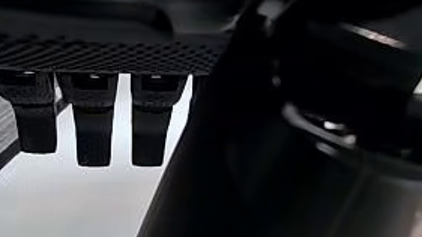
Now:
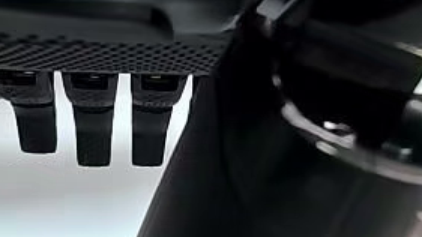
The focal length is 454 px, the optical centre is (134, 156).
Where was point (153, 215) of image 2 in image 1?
on the gripper
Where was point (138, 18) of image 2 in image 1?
on the gripper
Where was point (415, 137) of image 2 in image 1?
on the gripper
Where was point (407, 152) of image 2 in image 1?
on the gripper
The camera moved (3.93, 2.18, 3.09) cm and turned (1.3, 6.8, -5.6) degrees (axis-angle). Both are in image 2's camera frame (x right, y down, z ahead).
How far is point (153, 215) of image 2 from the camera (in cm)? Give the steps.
Match in image 1: it moves with the camera, so can't triangulate
Depth ≈ 8.4 cm
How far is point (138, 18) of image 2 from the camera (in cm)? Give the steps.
Match in image 1: it moves with the camera, so can't triangulate
Depth ≈ 6.2 cm
